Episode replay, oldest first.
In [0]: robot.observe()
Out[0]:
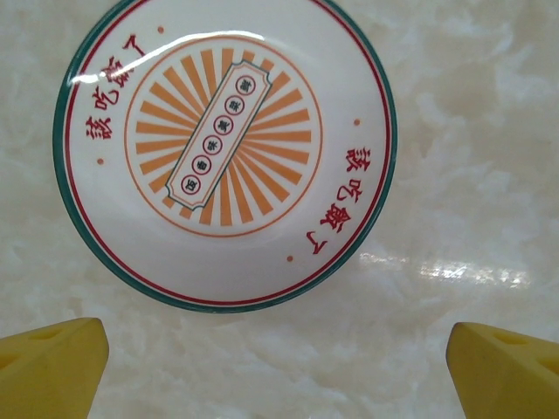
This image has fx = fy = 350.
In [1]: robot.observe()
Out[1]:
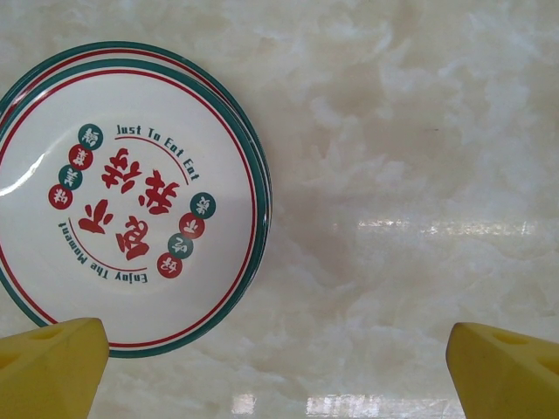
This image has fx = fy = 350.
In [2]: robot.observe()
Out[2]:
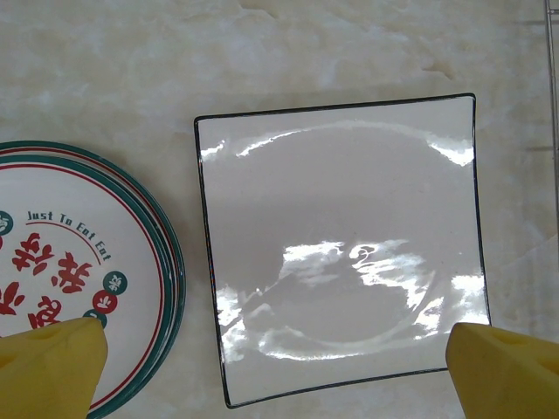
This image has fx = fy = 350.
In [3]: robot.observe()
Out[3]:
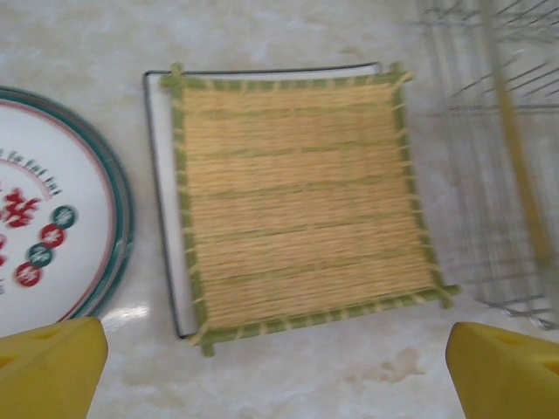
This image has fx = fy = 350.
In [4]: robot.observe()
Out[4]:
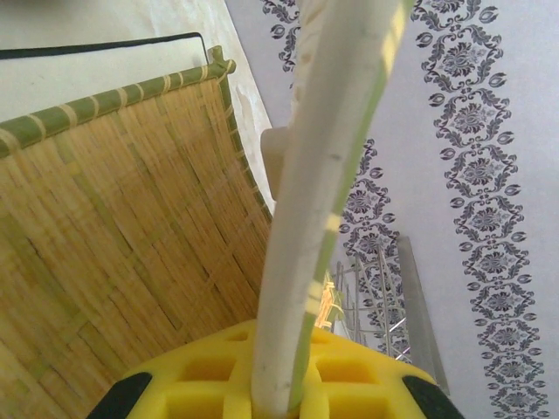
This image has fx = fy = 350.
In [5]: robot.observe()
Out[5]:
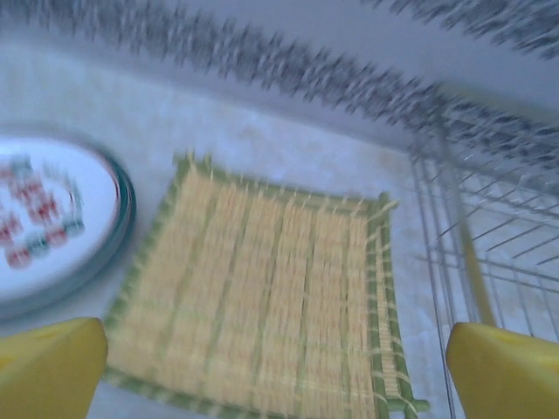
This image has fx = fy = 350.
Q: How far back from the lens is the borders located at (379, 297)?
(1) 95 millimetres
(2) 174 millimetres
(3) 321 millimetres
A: 3
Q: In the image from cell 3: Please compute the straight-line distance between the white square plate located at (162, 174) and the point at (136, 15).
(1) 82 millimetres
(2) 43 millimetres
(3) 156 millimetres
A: 3
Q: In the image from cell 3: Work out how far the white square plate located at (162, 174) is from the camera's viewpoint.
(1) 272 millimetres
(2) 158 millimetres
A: 1
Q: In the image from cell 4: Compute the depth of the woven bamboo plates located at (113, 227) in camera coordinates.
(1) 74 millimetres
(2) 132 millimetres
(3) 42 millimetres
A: 2
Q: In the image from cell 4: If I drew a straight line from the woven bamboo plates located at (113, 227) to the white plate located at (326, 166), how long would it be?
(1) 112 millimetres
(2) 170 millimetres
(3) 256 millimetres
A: 1
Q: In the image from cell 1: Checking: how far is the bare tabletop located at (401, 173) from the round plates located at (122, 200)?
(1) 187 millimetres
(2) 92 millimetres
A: 1
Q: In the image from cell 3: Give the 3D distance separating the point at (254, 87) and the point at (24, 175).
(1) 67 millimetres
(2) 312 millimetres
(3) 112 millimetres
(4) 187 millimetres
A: 4
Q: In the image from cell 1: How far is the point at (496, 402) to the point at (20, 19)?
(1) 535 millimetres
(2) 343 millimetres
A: 2
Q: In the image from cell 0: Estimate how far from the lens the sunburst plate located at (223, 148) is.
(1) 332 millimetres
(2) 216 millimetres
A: 2
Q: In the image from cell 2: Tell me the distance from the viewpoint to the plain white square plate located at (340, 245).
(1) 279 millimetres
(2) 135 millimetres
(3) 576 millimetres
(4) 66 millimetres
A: 1
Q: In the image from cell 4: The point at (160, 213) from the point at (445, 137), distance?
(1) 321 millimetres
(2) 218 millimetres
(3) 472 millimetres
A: 1
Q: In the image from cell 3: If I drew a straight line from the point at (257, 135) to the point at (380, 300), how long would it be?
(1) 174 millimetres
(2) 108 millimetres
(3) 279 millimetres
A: 1
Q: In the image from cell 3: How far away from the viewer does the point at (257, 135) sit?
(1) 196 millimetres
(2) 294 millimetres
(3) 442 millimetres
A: 2
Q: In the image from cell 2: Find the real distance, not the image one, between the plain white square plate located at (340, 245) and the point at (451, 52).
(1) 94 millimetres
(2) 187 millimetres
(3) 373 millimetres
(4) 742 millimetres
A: 2
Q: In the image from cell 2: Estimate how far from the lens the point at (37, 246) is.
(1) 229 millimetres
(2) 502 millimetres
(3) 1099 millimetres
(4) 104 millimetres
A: 1
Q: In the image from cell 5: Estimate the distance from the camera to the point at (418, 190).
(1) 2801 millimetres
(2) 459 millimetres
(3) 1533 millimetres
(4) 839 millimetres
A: 2
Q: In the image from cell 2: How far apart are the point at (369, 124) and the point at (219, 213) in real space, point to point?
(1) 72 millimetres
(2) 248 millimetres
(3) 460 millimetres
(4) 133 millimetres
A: 4
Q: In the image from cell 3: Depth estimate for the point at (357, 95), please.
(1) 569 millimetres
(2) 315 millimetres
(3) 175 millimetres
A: 2
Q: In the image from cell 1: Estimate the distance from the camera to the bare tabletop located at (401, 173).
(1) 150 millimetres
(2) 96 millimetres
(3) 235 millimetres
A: 3
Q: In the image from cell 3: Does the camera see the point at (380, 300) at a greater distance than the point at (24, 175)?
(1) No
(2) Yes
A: 2
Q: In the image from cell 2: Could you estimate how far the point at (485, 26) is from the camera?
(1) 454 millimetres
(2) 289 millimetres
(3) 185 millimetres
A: 2
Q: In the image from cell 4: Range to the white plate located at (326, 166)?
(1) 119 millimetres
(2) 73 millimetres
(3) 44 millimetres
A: 3
